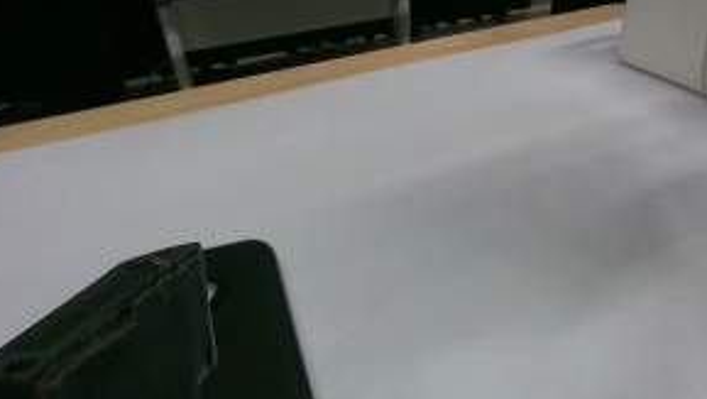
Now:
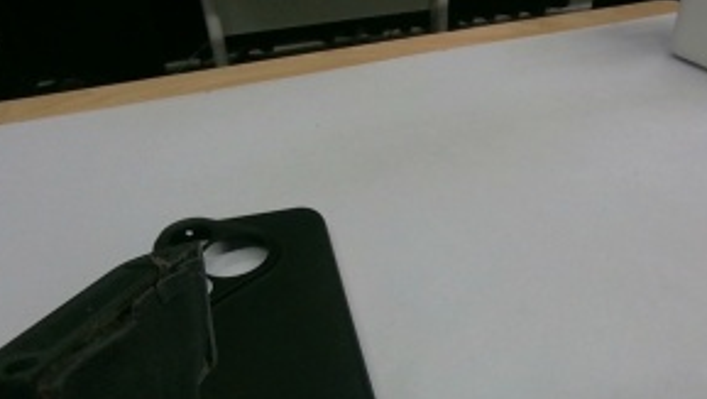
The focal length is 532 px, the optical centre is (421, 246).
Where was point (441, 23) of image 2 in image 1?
[404, 30]
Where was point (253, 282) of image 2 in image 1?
hidden
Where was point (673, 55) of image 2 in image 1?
[622, 61]
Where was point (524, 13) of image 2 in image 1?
[487, 16]
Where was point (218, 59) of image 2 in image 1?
[180, 77]
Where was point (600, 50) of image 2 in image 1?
[551, 59]
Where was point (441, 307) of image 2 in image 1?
[391, 333]
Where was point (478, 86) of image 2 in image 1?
[430, 102]
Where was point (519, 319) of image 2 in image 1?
[468, 341]
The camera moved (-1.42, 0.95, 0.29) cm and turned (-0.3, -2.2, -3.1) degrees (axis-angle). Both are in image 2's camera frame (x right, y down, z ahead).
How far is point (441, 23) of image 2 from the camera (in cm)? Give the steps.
Same point in image 1: (404, 30)
Lens distortion: small
With the camera's turn undone = (404, 30) rotated by (0.3, 2.2, 3.1) degrees = (436, 27)
Parallax in x = 436 - 441 = -5 px, too small to triangulate
Estimated depth ~ 181.0 cm
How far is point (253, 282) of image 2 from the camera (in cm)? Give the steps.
Same point in image 1: hidden, so can't triangulate
Estimated depth ~ 21.5 cm
